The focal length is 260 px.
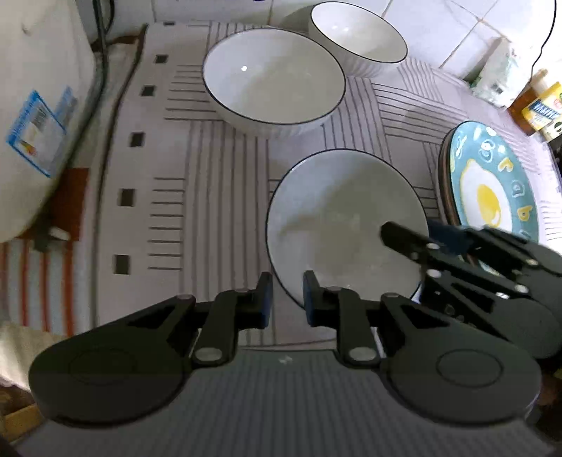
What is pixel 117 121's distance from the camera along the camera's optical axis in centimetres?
20.5

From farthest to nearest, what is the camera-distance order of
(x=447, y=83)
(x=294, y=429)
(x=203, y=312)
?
1. (x=447, y=83)
2. (x=203, y=312)
3. (x=294, y=429)

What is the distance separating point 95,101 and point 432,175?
0.373m

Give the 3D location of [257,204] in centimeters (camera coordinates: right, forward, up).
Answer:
(-2.1, 21.3, 1.1)

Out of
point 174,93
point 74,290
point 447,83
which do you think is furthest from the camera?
point 447,83

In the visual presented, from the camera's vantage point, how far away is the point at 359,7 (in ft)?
0.800

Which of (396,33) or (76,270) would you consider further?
(396,33)

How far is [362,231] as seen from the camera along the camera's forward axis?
18.4 centimetres

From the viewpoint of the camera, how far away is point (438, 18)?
0.802 ft

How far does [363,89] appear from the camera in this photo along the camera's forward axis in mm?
273

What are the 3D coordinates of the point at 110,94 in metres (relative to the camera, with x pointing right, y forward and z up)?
(-0.182, 0.211, 0.130)

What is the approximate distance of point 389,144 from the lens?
25.6 cm

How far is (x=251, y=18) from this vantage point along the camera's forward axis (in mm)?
265

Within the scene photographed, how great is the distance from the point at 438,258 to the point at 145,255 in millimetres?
202

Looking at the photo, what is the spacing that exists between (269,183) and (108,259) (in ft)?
0.488

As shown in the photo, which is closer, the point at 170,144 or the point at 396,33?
the point at 170,144

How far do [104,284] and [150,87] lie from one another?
193mm

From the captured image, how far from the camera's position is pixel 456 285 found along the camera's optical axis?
0.106 metres

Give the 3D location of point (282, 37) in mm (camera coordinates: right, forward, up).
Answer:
(-1, 204, 166)

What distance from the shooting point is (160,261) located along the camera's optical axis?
186mm

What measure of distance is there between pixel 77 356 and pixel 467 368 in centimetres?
10.0

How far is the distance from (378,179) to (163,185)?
0.166 meters
